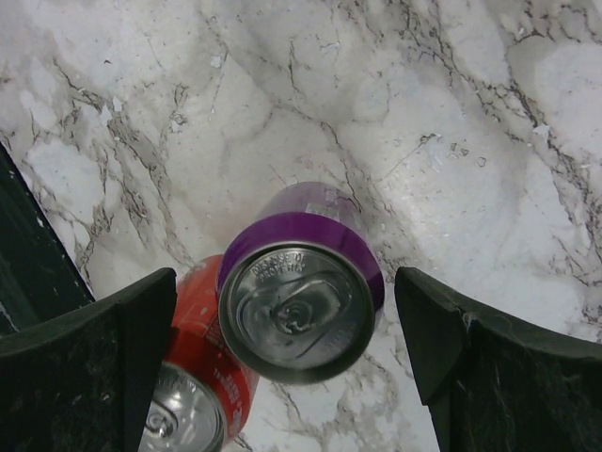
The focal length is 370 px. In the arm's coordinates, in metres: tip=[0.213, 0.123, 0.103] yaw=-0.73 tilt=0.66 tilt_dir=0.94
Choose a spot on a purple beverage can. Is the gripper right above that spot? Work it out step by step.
Purple beverage can: at (302, 282)
Spot straight below the gripper: (285, 273)
Gap right in the image ≈ 0.007 m
Gap up in the image ≈ 0.005 m (measured in the arm's xy plane; from this camera angle, the point appears below the landing spot)
Image right, in the arm's axes = (cos(yaw), sin(yaw)) = (cos(-0.73), sin(-0.73)) = (0.745, -0.667)
Image up, in the arm's axes = (-sin(yaw), cos(yaw)) = (0.667, 0.745)
Move = gap right · image right + gap up · image up = 0.007 · (0.745, -0.667) + 0.005 · (0.667, 0.745) = (0.009, -0.001) m
Goal = tip + move = (0.213, 0.123) + (0.009, -0.001) = (0.222, 0.122) m
Distance to move = √(0.009² + (-0.001)²) = 0.009 m
Lined up (within 0.02 m)? 0.009 < 0.02, so yes
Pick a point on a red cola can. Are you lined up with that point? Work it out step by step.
Red cola can: at (199, 409)
Spot straight below the gripper: (285, 273)
Gap right in the image ≈ -0.030 m
Gap up in the image ≈ -0.046 m
Image right, in the arm's axes = (cos(yaw), sin(yaw)) = (cos(-0.73), sin(-0.73)) = (0.745, -0.667)
Image up, in the arm's axes = (-sin(yaw), cos(yaw)) = (0.667, 0.745)
Move = gap right · image right + gap up · image up = -0.030 · (0.745, -0.667) + (-0.046) · (0.667, 0.745) = (-0.053, -0.014) m
Goal = tip + move = (0.213, 0.123) + (-0.053, -0.014) = (0.160, 0.109) m
Distance to move = √((-0.053)² + (-0.014)²) = 0.055 m
Lined up (within 0.02 m)? 0.055 ≥ 0.02, so no
